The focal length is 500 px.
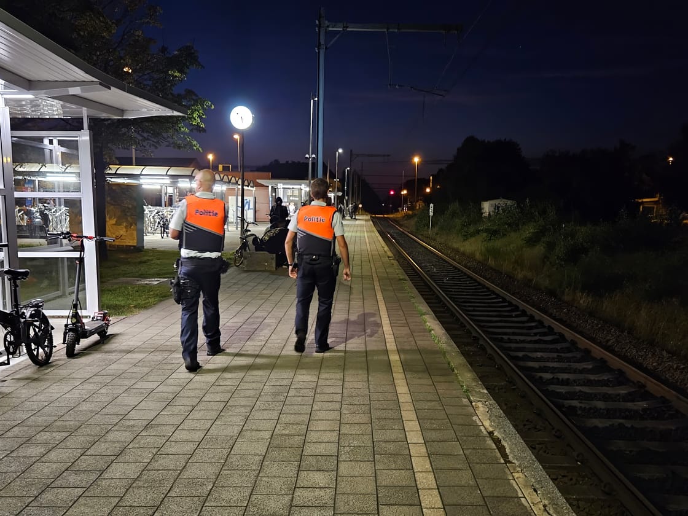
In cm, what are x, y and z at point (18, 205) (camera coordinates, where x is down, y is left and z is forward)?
(-133, 823, 1255)

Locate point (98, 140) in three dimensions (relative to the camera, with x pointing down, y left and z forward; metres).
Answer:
(-3.50, 7.30, 14.78)

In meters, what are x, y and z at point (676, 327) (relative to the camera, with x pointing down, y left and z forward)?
(1.19, -5.67, 8.49)

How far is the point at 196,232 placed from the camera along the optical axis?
538 centimetres

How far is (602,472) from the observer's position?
363 centimetres

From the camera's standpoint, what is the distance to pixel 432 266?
17.1 m

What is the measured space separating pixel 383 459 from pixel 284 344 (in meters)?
3.20

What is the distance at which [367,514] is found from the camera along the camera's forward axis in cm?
303

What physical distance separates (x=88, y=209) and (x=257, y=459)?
17.1ft

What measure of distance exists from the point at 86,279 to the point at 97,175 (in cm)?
960

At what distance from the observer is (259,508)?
10.1ft

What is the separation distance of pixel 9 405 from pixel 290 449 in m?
2.76

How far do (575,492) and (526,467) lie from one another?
359mm

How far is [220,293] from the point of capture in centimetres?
1049

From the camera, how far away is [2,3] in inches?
366

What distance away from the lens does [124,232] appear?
18.5 metres

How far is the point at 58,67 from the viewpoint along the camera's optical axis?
5453 millimetres

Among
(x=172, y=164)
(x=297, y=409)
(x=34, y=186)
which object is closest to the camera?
(x=297, y=409)

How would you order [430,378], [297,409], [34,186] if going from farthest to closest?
[34,186] > [430,378] > [297,409]

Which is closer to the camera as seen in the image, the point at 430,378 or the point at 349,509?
the point at 349,509

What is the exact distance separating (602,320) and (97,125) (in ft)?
45.3

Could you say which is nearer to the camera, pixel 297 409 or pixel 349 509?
pixel 349 509

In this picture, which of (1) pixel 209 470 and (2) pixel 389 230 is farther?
(2) pixel 389 230
